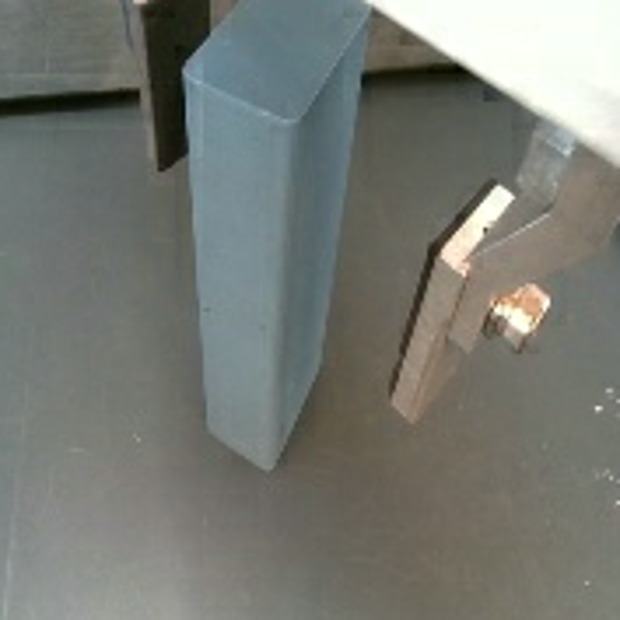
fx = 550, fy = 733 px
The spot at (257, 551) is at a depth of 16 cm.
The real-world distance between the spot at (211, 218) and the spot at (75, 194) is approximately 14 cm.
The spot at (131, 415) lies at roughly 18 cm from the camera.
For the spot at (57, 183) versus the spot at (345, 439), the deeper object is the spot at (57, 183).
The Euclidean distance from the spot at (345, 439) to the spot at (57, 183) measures 15 cm.
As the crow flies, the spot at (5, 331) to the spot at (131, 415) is 6 cm.
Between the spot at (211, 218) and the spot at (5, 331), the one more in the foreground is the spot at (211, 218).
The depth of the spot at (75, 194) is 23 cm.
